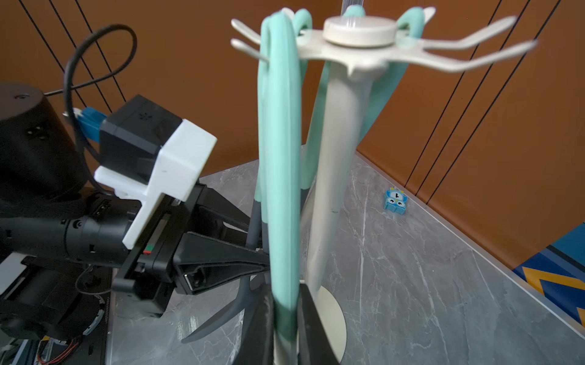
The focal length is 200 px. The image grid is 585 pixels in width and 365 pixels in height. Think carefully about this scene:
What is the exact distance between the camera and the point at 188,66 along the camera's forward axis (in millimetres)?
496

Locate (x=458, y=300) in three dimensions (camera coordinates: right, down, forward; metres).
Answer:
(0.327, 0.215, 0.387)

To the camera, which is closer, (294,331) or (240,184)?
(294,331)

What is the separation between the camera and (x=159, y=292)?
143 millimetres

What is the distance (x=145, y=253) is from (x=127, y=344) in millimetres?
331

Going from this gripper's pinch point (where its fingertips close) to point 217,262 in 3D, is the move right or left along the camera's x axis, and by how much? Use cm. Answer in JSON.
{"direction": "left", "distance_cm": 5.1}

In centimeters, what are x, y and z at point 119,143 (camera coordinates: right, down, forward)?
(-7.9, -1.6, 9.7)

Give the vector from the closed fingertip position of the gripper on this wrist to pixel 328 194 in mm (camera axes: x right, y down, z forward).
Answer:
(26, -42, 32)

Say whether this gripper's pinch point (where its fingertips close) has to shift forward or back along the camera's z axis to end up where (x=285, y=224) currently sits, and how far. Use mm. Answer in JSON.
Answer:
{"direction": "back", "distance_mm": 24}

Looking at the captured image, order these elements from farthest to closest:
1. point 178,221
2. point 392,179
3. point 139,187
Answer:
point 392,179 → point 178,221 → point 139,187

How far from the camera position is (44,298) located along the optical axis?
10.50 inches

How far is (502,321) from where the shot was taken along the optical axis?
0.36 metres

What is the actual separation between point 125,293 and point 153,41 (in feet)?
1.64

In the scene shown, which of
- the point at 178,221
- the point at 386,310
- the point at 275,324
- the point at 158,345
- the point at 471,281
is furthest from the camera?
the point at 471,281

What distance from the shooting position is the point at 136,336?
342 mm

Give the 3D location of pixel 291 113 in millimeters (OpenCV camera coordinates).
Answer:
(2, -19, 64)

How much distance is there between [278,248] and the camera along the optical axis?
0.241ft

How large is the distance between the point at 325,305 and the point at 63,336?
0.42 m

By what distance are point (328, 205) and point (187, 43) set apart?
52.1 centimetres

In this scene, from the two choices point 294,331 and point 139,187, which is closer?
point 294,331

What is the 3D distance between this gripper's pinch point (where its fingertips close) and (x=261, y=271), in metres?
0.09

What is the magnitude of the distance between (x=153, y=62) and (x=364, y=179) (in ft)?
2.01

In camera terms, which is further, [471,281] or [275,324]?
[471,281]

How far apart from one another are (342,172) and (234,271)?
0.12m

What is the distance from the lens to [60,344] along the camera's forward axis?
12.80 inches

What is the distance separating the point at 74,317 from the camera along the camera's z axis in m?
0.32

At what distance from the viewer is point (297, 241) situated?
74mm
